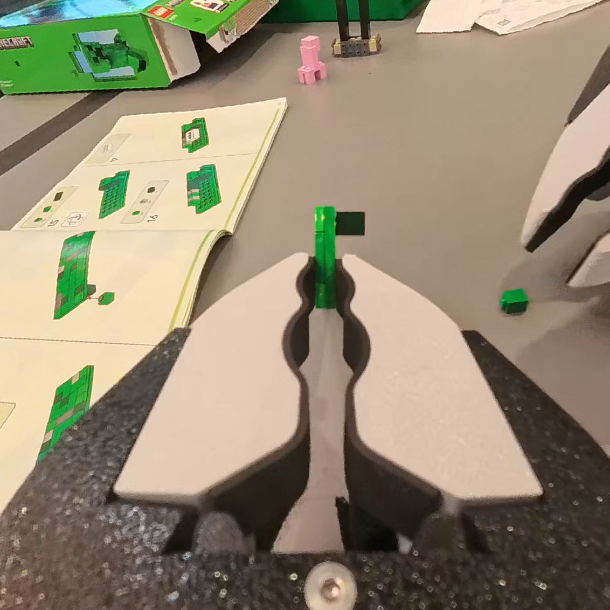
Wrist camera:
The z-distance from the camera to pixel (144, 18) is 44.7cm.
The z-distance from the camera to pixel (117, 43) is 47.6cm.
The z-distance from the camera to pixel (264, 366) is 8.7cm.
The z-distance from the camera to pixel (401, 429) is 7.3cm.
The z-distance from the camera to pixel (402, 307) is 10.2cm.
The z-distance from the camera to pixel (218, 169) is 34.3cm.
